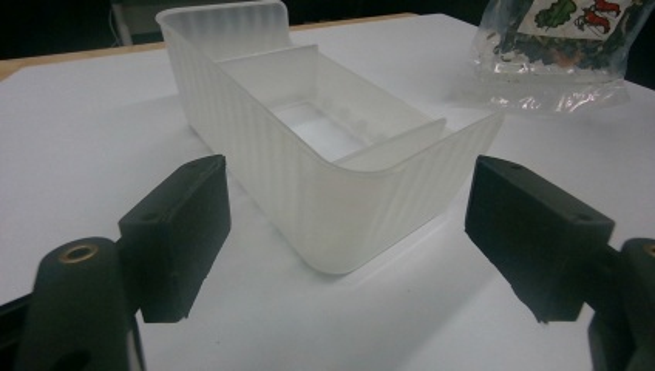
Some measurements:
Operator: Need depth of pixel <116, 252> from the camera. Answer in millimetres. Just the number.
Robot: 66
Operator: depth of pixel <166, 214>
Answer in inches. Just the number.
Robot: 2.7
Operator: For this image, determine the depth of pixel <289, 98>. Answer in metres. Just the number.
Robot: 0.345
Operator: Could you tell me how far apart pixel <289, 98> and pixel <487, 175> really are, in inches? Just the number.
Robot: 10.9
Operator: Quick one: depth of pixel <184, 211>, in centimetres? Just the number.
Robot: 7.5
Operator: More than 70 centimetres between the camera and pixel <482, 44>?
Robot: Nope.
